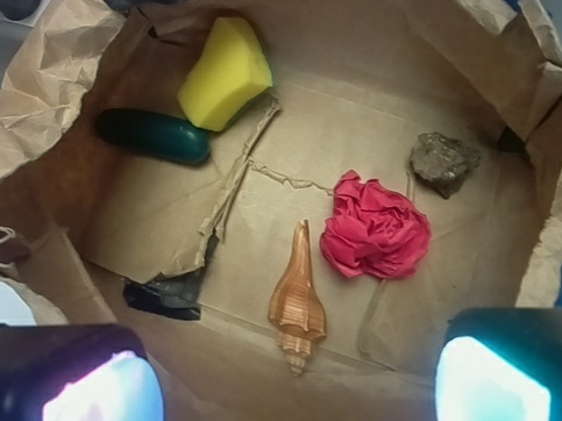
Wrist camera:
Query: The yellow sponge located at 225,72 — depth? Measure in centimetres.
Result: about 20.6cm
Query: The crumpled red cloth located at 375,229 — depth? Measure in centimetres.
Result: about 19.6cm
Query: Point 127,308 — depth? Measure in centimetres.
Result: about 22.0cm
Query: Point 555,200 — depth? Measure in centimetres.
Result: about 13.3cm
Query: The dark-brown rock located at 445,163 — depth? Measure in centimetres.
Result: about 21.0cm
